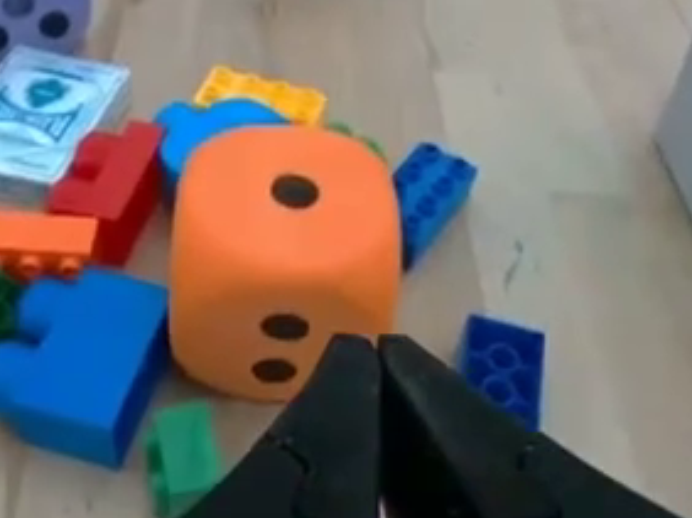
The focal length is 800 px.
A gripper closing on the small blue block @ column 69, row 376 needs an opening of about 5.8 cm.
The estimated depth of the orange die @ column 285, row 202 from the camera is 28.3 cm.
